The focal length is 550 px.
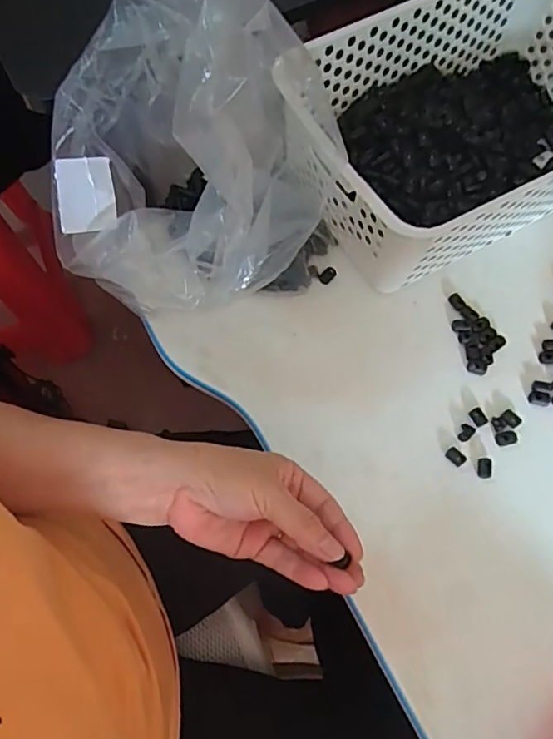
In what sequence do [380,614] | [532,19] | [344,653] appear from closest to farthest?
[380,614], [344,653], [532,19]

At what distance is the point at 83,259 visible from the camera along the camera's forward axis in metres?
0.459

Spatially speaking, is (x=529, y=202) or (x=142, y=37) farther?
(x=529, y=202)

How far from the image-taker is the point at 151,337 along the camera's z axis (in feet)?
1.555

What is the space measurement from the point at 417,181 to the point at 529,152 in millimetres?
141

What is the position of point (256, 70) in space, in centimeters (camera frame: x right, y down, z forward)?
(-1.6, -21.9, 41.1)

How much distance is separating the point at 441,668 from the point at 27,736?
0.277m

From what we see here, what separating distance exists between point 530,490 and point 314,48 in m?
0.404

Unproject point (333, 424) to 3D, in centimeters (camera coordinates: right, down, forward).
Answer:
(4.4, 4.6, 46.1)

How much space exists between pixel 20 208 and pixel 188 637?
1.001m

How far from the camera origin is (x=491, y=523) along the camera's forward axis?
0.435m

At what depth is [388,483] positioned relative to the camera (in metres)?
0.443

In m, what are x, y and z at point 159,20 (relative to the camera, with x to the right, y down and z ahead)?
(-0.087, -0.255, 0.403)

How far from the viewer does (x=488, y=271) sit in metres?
0.524

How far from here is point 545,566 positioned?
42.6cm

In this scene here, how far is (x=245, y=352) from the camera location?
481mm

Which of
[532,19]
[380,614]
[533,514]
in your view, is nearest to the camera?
[380,614]

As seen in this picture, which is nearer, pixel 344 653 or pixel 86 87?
pixel 86 87

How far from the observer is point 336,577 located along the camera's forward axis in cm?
34.1

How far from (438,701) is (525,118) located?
54.4cm

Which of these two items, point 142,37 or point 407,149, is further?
point 407,149

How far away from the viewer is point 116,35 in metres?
0.410

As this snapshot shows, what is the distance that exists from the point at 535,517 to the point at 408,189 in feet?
0.978
